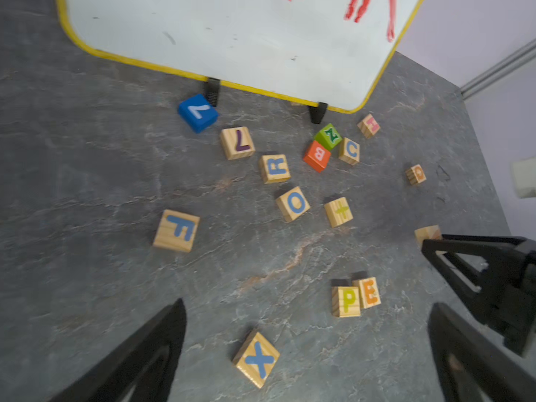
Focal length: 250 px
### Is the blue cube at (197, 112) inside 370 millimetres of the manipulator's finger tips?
Yes.

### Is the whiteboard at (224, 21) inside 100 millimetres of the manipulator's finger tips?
No.

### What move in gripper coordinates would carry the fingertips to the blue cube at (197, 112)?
110 millimetres to the left, 27 millimetres up, 208 millimetres forward.

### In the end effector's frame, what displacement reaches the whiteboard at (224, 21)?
76 millimetres to the left, 109 millimetres up, 231 millimetres forward.

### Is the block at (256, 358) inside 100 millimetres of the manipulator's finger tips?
No.

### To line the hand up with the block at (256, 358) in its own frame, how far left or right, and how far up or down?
39 millimetres to the left, 148 millimetres down.

